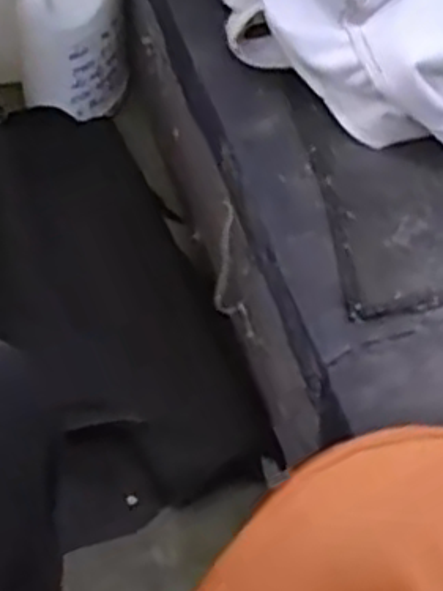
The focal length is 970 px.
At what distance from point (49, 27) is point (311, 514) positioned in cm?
94.7

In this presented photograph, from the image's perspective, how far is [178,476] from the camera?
3.380ft

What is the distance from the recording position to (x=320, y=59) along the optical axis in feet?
2.95

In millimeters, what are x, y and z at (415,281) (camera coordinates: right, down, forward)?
(168, -12, 830)

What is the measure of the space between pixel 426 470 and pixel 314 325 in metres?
0.29

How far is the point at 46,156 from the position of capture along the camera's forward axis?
1.19 meters

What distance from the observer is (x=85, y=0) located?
1.28 metres

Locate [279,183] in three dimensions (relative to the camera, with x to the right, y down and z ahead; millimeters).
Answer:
(55, -104, 904)

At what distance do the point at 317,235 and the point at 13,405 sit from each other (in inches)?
15.94

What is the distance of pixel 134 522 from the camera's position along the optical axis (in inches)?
40.29

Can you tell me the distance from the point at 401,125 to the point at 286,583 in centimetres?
54.2

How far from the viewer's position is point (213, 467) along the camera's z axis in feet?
3.39

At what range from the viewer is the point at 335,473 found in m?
0.51

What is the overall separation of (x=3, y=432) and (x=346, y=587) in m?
0.20

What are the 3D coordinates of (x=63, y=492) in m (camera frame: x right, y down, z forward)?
(-0.157, 0.199, 1.010)

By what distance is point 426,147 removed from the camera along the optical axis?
923mm

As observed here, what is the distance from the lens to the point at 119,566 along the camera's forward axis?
99.3 cm

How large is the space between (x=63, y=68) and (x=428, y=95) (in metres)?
0.63
